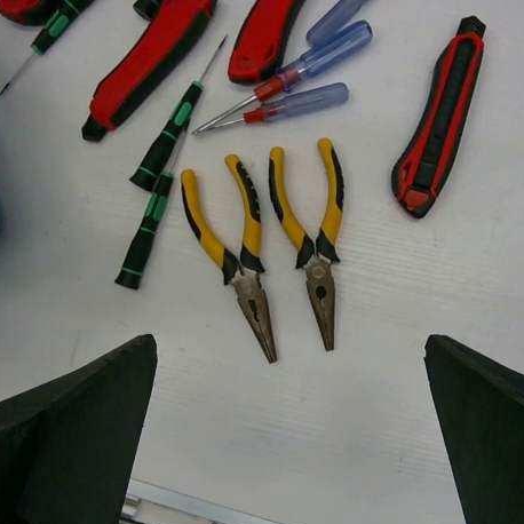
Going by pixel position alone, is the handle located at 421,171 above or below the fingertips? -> above
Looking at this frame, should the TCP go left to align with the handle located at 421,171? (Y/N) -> N
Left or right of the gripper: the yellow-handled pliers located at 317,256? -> right
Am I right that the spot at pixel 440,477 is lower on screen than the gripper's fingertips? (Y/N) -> Y
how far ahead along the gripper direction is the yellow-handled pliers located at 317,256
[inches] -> about 6.3 in
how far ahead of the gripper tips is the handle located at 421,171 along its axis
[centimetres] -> about 19.7 cm
